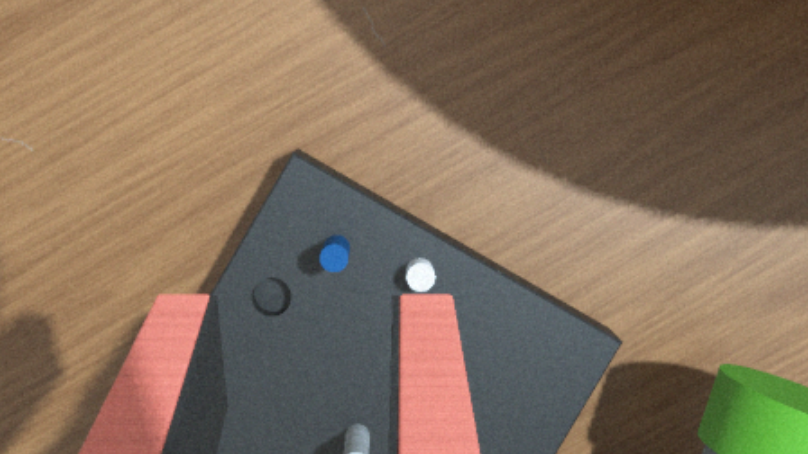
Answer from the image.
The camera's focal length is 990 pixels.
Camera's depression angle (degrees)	82 deg
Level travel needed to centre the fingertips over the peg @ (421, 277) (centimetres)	2 centimetres
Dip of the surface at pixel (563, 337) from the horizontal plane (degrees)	0 deg
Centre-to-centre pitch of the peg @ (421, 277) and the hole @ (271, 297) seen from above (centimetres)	3 centimetres
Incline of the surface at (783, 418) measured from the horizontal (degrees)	33 deg
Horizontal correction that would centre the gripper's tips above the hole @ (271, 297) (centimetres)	2 centimetres
